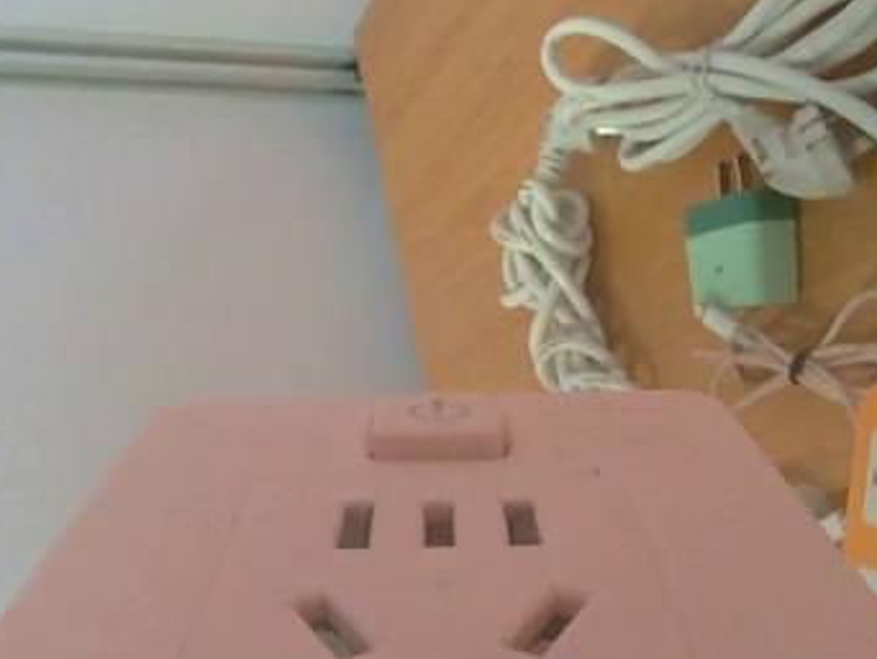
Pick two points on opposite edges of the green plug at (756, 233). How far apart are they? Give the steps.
True span ≈ 4.4 cm
Opposite edges: (685, 233), (796, 233)
Span in pixels = 796 − 685 = 111 px
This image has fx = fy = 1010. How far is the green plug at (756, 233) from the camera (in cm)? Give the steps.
Distance from the camera = focal length × true span / span in pixels = 1010 × 4.4 / 111 = 40.0 cm
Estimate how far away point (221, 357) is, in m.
0.723
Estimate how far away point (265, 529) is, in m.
0.085
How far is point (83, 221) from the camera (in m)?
0.702
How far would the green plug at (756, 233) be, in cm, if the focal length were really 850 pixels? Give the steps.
Distance from the camera = focal length × true span / span in pixels = 850 × 4.4 / 111 = 33.7 cm
